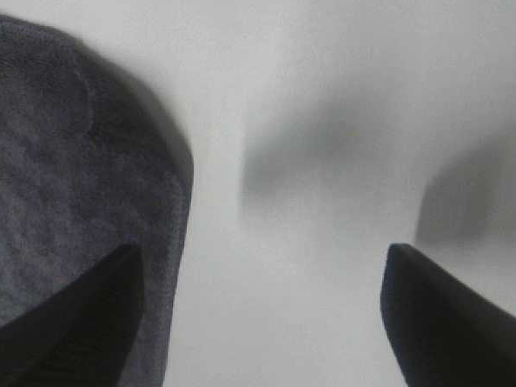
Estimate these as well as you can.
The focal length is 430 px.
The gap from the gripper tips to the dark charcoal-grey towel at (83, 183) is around 10.5 cm.
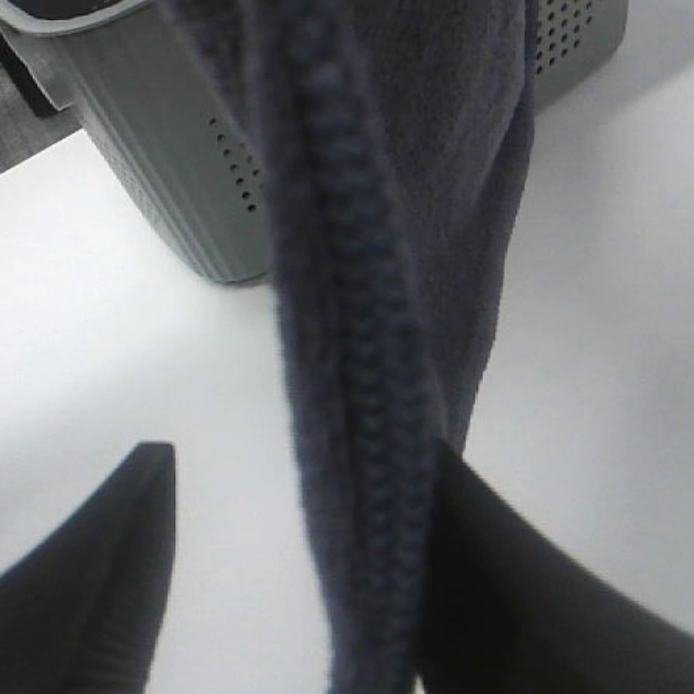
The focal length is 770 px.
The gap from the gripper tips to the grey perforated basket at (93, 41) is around 26.5 cm.
